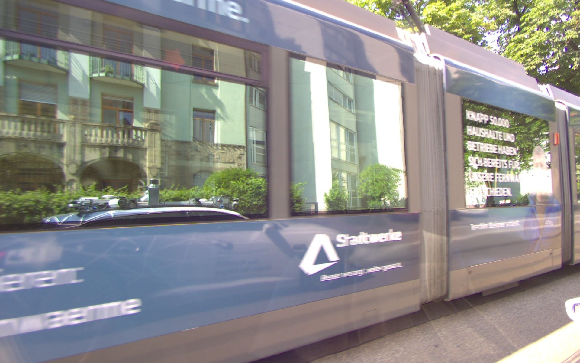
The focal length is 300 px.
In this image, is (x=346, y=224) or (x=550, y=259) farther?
(x=550, y=259)

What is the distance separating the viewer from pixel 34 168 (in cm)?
152

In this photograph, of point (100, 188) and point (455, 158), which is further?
point (455, 158)

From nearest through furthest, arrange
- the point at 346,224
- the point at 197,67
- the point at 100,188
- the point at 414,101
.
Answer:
1. the point at 100,188
2. the point at 197,67
3. the point at 346,224
4. the point at 414,101

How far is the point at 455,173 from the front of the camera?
3.42 m

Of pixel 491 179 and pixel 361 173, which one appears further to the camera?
pixel 491 179

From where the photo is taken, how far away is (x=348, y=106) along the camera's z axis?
9.43 feet

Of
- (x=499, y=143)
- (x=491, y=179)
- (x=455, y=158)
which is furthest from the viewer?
(x=499, y=143)

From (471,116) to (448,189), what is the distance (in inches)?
36.2

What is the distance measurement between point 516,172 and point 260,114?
12.3 ft

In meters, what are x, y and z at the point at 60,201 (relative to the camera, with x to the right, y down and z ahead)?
(-1.24, 0.09, 1.59)

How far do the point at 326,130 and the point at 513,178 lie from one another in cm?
286

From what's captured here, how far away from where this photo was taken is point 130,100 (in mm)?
3868

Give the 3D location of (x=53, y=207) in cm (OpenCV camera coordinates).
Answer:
(-126, 12, 157)

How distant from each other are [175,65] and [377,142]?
2.06 meters

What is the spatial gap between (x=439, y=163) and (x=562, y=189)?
3.33 m

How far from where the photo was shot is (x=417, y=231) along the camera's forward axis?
9.88 feet

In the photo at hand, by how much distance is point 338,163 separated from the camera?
3.07m

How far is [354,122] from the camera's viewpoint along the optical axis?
2842 mm

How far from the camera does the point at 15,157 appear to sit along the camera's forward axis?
4.74 feet

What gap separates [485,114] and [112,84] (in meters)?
4.65

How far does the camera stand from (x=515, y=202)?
411 cm

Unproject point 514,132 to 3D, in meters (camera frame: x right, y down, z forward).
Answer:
(3.17, -0.70, 4.24)
